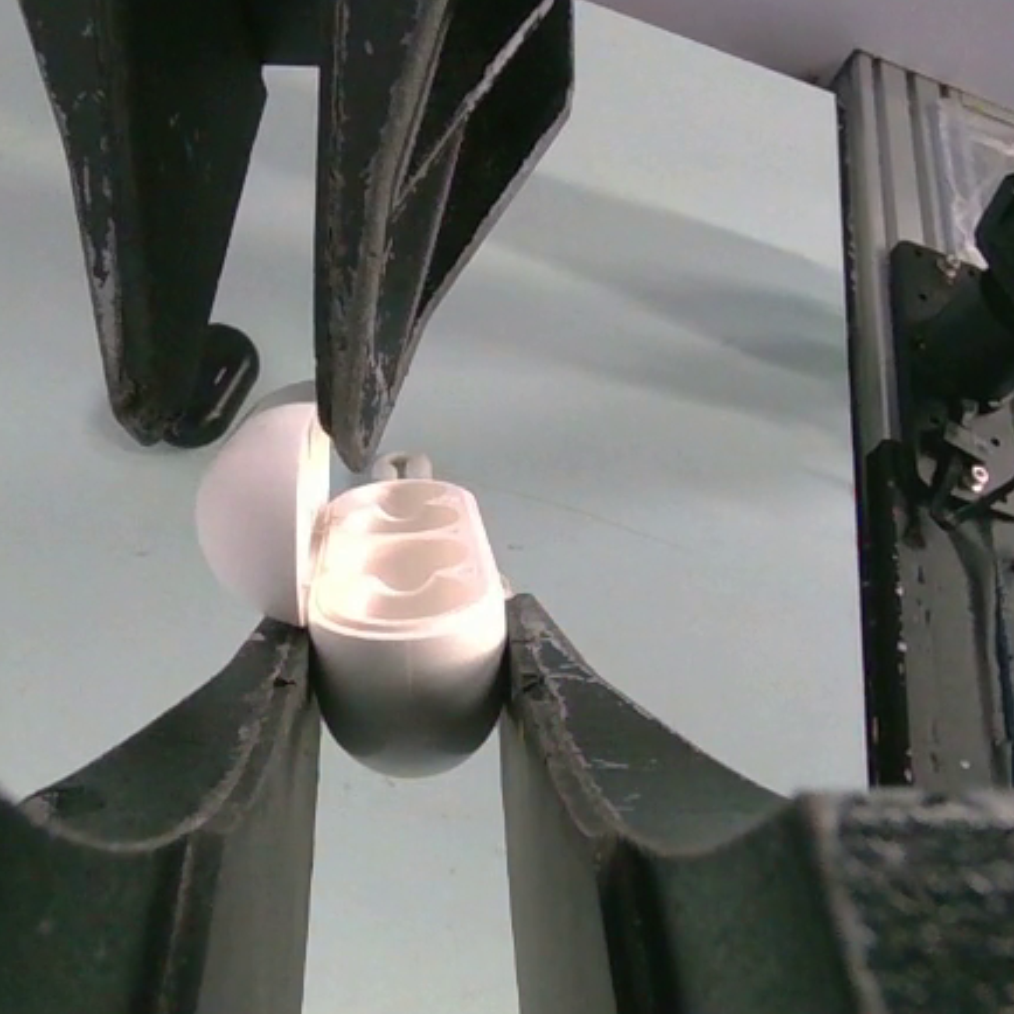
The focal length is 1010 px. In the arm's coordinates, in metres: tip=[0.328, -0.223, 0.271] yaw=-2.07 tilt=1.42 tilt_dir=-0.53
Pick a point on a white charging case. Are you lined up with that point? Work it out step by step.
White charging case: pixel (363, 564)
Where the gripper would land if lowered straight down: (419, 618)
Error right in the picture ≈ -0.014 m
Error up in the picture ≈ -0.006 m, after correcting for the viewing angle (in raw pixels, the point is above the landing spot)
Picture right, in the arm's axes = (cos(yaw), sin(yaw)) = (cos(-2.07), sin(-2.07)) = (-0.479, -0.878)
Picture up, in the arm's axes = (-sin(yaw), cos(yaw)) = (0.878, -0.479)
Move = error right × picture right + error up × picture up = -0.014 × (-0.479, -0.878) + (-0.006) × (0.878, -0.479) = (0.001, 0.015) m
Target = tip + move = (0.328, -0.223) + (0.001, 0.015) = (0.329, -0.208) m
Distance to move = √(0.001² + 0.015²) = 0.015 m
Lined up (within 0.02 m)? 0.015 < 0.02, so yes
